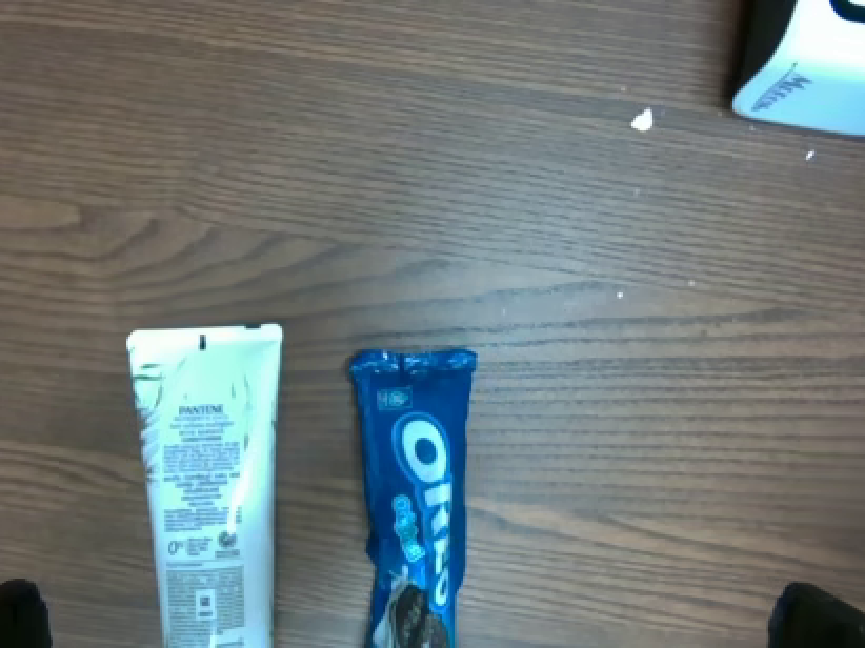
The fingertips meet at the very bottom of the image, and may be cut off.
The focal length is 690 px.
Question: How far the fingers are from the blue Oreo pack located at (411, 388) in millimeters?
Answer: Roughly 235 mm

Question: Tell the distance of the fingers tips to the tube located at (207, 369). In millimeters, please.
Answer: Roughly 264 mm

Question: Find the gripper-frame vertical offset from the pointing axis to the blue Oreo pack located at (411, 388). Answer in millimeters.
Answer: 75 mm down

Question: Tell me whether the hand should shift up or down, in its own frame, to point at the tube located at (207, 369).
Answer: Down

